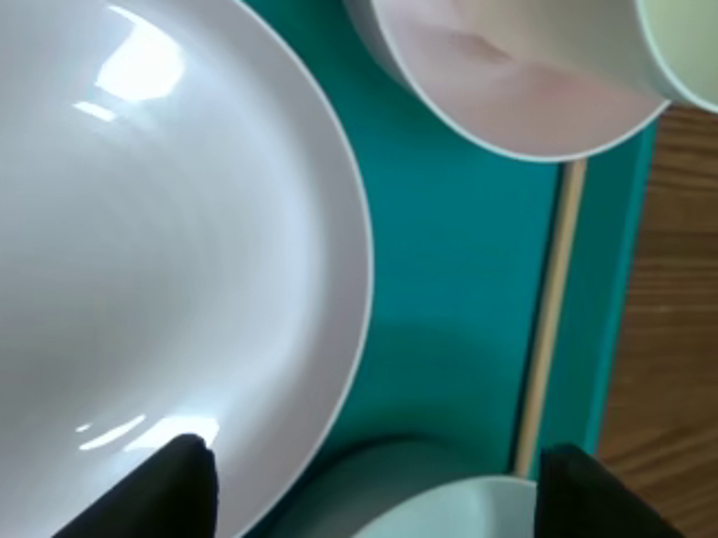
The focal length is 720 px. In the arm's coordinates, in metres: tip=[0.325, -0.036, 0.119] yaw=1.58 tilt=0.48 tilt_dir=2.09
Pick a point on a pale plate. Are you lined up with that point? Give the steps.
Pale plate: at (18, 235)
Spot straight below the gripper: (201, 247)
Gap right in the image ~ -0.046 m
Gap up in the image ~ 0.008 m
Image right, in the arm's axes = (cos(yaw), sin(yaw)) = (cos(1.58), sin(1.58)) = (-0.009, 1.000)
Image up, in the arm's axes = (-sin(yaw), cos(yaw)) = (-1.000, -0.009)
Move = gap right * image right + gap up * image up = -0.046 * (-0.009, 1.000) + 0.008 * (-1.000, -0.009) = (-0.008, -0.046) m
Goal = tip + move = (0.325, -0.036) + (-0.008, -0.046) = (0.317, -0.082) m
Length of the move = sqrt((-0.008)**2 + (-0.046)**2) = 0.047 m
Lined up (within 0.02 m)? 0.047 >= 0.02, so no
